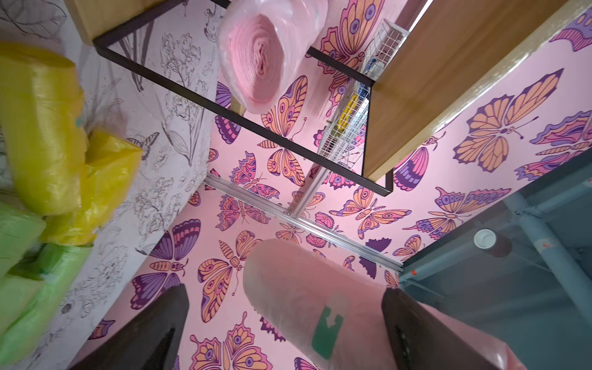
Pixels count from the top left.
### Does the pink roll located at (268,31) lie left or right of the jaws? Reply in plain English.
Relative to the gripper, the pink roll located at (268,31) is on the left.

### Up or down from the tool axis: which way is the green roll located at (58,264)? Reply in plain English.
To aim directly at the green roll located at (58,264), the end effector must shift, in its own frame, down.

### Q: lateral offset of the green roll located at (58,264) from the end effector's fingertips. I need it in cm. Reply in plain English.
The arm's lateral step to align the jaws with the green roll located at (58,264) is 27.9 cm left.

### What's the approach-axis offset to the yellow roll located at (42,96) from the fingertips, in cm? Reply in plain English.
The along-axis distance from the fingertips to the yellow roll located at (42,96) works out to 11.4 cm.

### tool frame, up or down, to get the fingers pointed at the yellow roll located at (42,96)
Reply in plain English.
In the gripper's frame, pointing straight at the yellow roll located at (42,96) requires the gripper to move up.

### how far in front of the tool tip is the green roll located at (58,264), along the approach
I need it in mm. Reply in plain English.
In the pointing direction, the distance still to close between the jaws and the green roll located at (58,264) is 121 mm.

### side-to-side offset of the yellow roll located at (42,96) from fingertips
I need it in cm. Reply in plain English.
The TCP must translate sideways to align with the yellow roll located at (42,96), by 19.5 cm left.

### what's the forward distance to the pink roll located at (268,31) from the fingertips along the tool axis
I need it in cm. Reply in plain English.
Only counting the approach direction, the pink roll located at (268,31) is forward of the fingertip plane by 8.3 cm.

